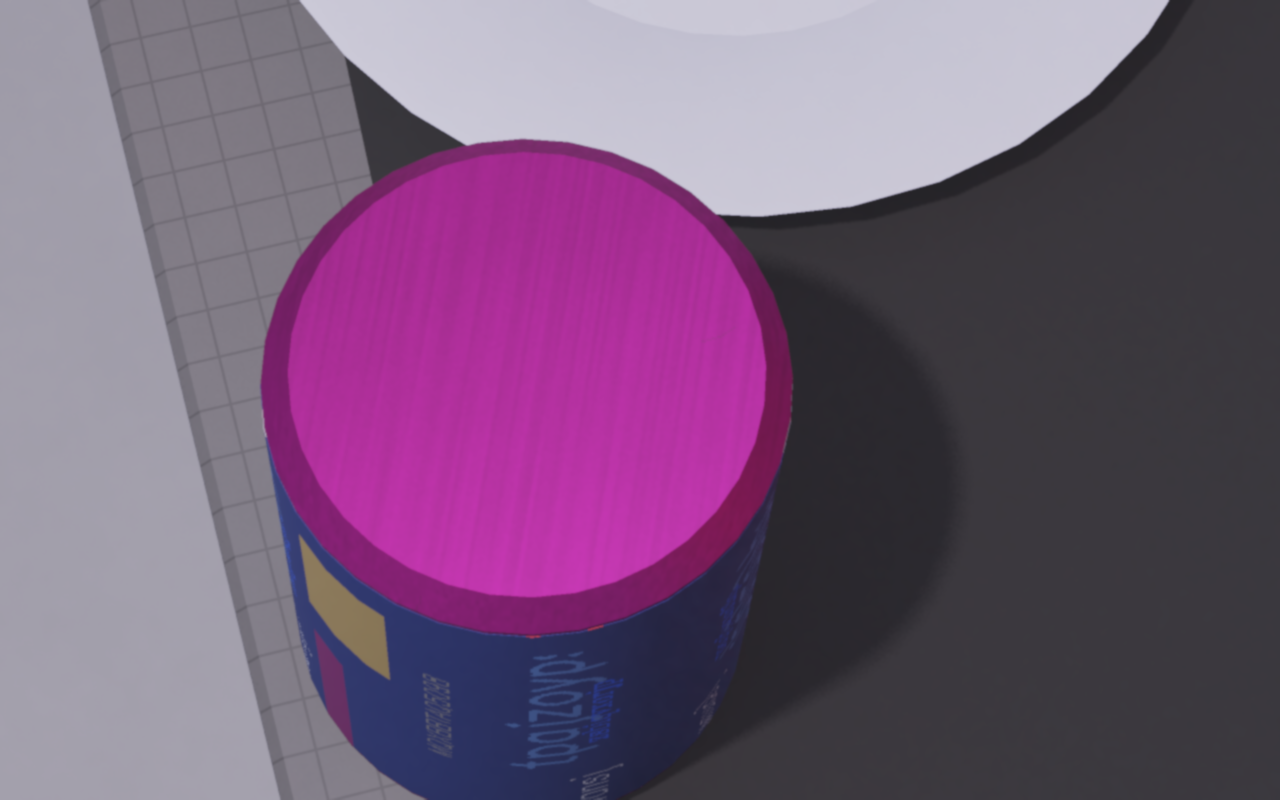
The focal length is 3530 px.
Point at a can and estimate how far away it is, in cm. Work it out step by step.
Position in the image: (524, 467)
Endpoints: (271, 469), (779, 469)
Span in pixels = 779 − 271 = 508 px
True span ≈ 7.0 cm
Distance from the camera = focal length × true span / span in pixels = 3530 × 7.0 / 508 = 48.6 cm
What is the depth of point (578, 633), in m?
0.48
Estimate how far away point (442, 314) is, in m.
0.49
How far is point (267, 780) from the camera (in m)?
1.26
